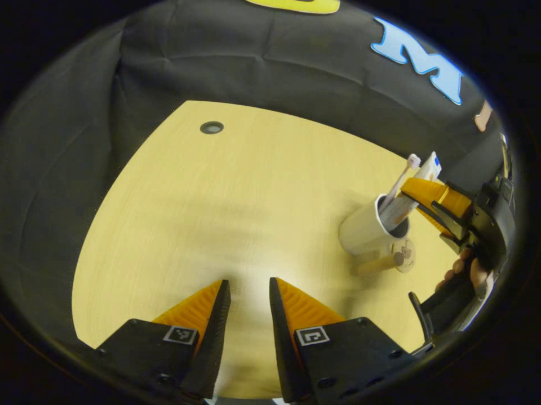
<question>Need depth of pixel (127, 205) from the camera. In mm, please. Just the number.</question>
<answer>234</answer>
<question>distance from camera to pixel (321, 178), in mm? Just the number.</question>
<answer>368</answer>
<question>is pixel (151, 106) nearer to camera compared to pixel (265, 77)</question>
<answer>No.</answer>
<question>For this image, determine the depth of pixel (227, 93). In mm, please. Just the number.</question>
<answer>470</answer>
<question>Hey, which is nearer the camera, pixel (222, 72) or pixel (118, 160)?</question>
<answer>pixel (222, 72)</answer>
